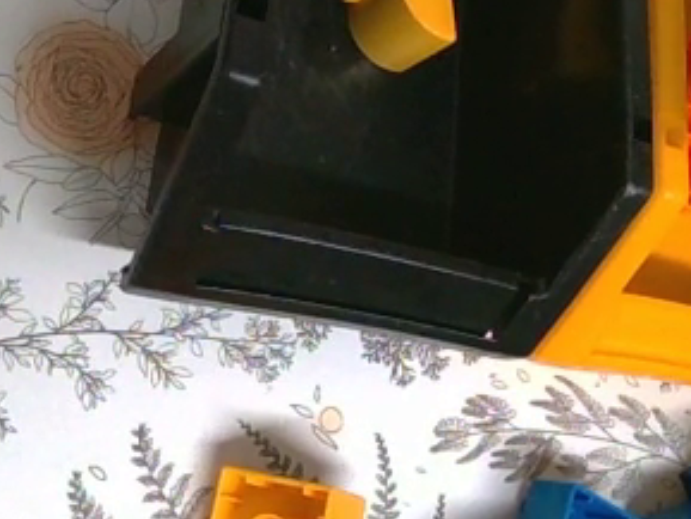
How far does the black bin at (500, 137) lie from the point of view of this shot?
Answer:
Maybe 28.8 cm.
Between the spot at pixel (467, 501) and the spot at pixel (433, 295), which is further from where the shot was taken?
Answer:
The spot at pixel (467, 501) is further.
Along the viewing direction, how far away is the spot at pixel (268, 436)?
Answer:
Looks like 26.6 cm.
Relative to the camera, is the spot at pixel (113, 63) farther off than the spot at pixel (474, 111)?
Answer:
no
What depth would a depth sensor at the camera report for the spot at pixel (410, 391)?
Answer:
Its depth is about 29.0 cm.
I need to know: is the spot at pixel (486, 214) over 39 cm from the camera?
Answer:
no
